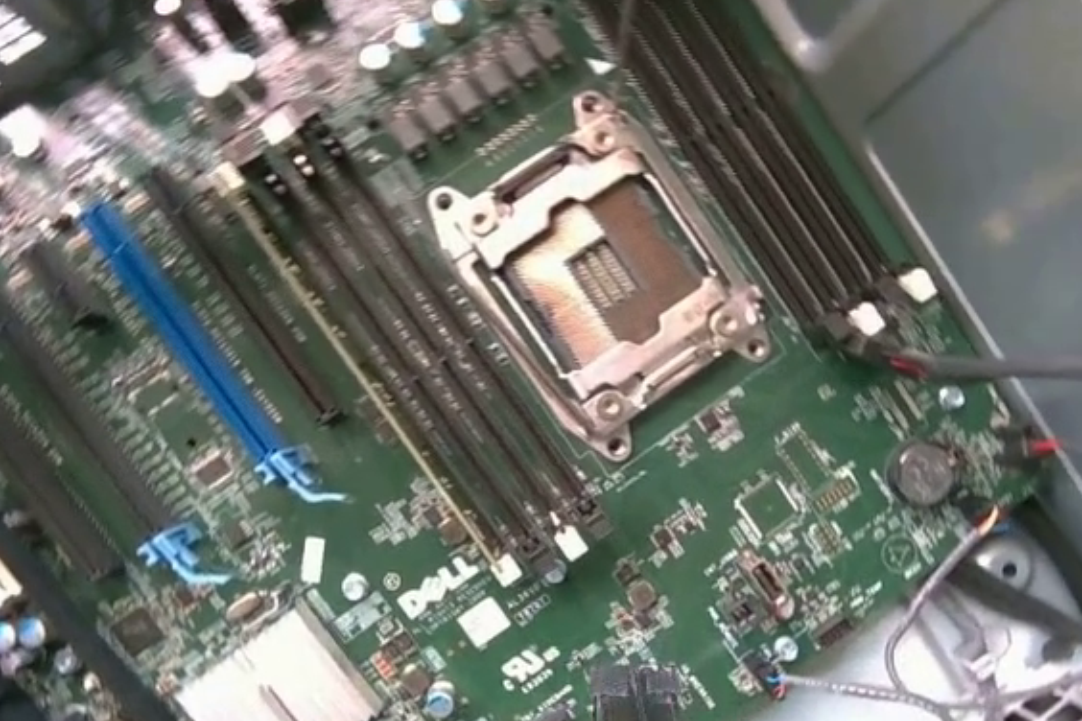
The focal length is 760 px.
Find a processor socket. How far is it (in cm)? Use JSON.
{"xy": [591, 261], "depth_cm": 24.1}
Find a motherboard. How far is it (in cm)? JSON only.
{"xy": [434, 382], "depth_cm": 23.7}
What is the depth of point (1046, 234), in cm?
20.3
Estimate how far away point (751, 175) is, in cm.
24.4
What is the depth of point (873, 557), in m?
0.254
